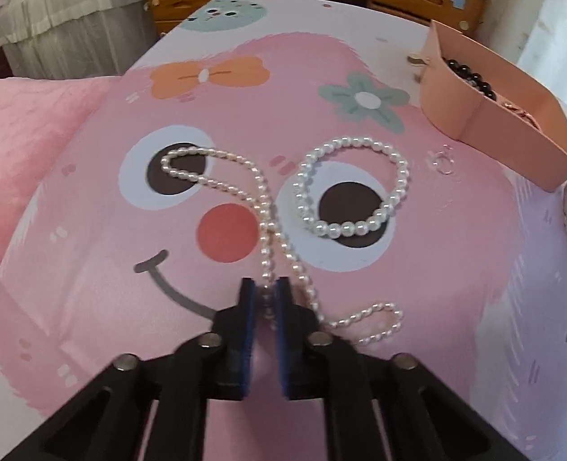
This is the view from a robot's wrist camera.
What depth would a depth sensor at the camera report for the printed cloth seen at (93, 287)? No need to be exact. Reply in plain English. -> The printed cloth seen at (93, 287) sits 129 mm from the camera.
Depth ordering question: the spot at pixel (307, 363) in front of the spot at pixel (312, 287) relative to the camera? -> Yes.
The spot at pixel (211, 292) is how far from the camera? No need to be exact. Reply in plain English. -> As far as I can tell, the spot at pixel (211, 292) is 132 mm from the camera.
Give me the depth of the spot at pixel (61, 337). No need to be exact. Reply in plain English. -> The distance from the camera to the spot at pixel (61, 337) is 114 mm.
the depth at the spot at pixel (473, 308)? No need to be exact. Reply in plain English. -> From the lens, the spot at pixel (473, 308) is about 129 mm away.
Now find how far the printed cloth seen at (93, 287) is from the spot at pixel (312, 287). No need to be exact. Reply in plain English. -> Between the spot at pixel (312, 287) and the printed cloth seen at (93, 287), the distance is 123 mm.
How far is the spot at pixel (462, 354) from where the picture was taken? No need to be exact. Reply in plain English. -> The camera sees the spot at pixel (462, 354) at a depth of 118 mm.
